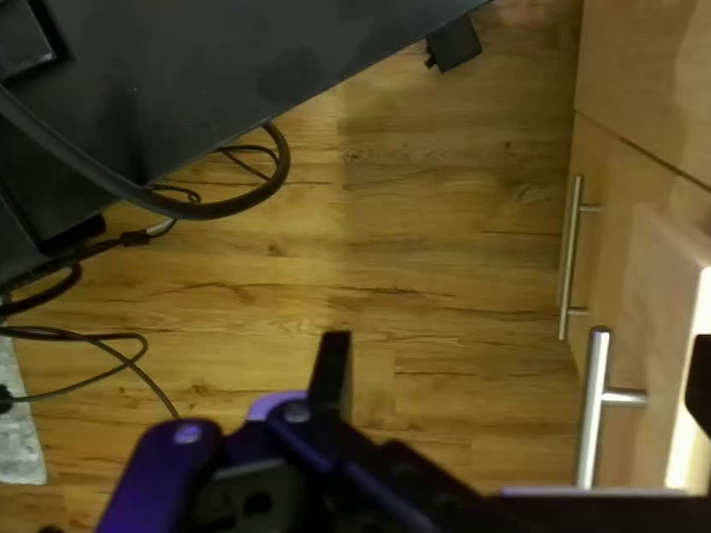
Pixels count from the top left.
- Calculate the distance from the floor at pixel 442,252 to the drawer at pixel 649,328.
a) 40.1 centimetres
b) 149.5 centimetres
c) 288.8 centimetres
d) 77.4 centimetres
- d
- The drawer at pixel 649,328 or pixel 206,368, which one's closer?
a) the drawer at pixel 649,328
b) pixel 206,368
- a
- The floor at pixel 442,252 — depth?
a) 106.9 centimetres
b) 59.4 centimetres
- a
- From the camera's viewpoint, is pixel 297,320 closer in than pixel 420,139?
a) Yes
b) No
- b
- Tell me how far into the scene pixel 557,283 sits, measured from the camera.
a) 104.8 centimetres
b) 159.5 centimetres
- a
